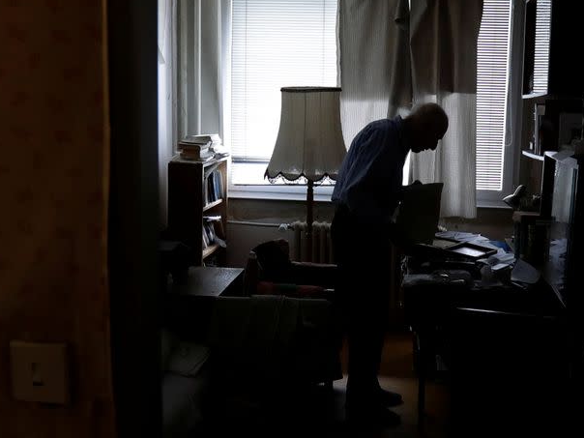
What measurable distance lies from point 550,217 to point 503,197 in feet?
5.35

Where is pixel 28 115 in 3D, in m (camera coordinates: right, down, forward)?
(-0.38, -0.15, 1.05)

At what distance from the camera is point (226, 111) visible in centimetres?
480

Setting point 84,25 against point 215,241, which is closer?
point 84,25

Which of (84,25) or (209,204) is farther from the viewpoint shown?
(209,204)

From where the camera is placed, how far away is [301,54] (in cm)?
471

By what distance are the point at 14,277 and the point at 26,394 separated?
0.60 feet

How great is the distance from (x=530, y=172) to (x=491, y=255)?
1.48 m

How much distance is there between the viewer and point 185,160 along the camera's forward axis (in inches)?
165

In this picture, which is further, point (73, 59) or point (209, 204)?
point (209, 204)

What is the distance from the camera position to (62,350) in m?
1.09

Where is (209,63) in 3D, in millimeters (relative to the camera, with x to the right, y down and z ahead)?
(-531, -999, 4693)

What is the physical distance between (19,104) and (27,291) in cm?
28

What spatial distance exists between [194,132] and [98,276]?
146 inches

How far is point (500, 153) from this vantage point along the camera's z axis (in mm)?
4744

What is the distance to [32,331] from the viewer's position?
110 centimetres

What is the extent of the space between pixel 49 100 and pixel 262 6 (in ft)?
12.6

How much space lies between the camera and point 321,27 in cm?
467

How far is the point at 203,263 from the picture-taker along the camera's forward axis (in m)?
4.37

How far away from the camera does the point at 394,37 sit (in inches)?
175

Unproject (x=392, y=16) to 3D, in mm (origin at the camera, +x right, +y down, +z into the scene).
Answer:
(603, -1220, 4427)

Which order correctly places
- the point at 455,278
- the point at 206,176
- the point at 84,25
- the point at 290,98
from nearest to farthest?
the point at 84,25, the point at 455,278, the point at 290,98, the point at 206,176

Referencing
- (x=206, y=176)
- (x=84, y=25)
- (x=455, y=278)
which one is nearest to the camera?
(x=84, y=25)
